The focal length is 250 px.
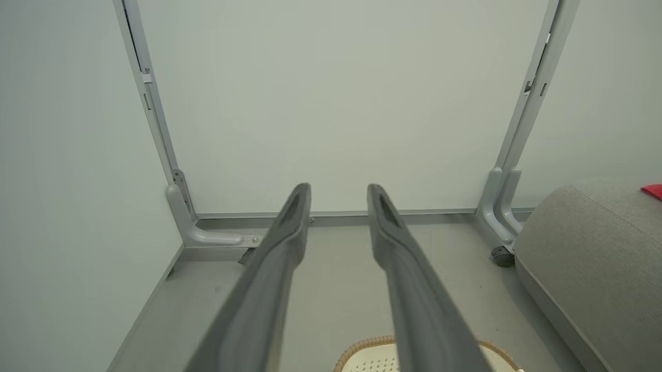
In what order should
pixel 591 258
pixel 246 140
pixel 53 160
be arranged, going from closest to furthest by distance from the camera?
pixel 53 160
pixel 591 258
pixel 246 140

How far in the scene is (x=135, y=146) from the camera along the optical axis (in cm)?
47.0

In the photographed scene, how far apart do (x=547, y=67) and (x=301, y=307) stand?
0.87 meters

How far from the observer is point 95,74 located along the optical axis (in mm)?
373

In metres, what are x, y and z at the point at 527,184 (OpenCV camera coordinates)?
(0.633, 0.018, 0.808)

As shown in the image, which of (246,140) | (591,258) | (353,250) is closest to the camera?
(591,258)

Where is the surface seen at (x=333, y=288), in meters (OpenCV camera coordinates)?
(0.006, 0.278, 0.643)

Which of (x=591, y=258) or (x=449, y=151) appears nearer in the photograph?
(x=591, y=258)

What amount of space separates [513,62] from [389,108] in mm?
329

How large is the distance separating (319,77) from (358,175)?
11.61 inches

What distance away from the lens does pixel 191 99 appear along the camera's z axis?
0.60m

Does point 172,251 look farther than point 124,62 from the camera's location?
Yes

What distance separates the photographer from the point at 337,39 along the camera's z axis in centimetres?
56.6

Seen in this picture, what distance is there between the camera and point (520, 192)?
81.9 centimetres

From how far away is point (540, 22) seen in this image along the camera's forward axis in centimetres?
58.1

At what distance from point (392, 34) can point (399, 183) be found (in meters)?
0.40

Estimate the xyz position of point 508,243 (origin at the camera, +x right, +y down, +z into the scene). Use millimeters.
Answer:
(506, 185, 718)

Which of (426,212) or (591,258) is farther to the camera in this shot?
(426,212)

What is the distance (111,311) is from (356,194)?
60.6cm

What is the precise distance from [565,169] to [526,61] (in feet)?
1.33

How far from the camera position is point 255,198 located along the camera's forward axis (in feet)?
2.47

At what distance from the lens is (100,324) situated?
0.39 meters

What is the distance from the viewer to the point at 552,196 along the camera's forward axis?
544 millimetres
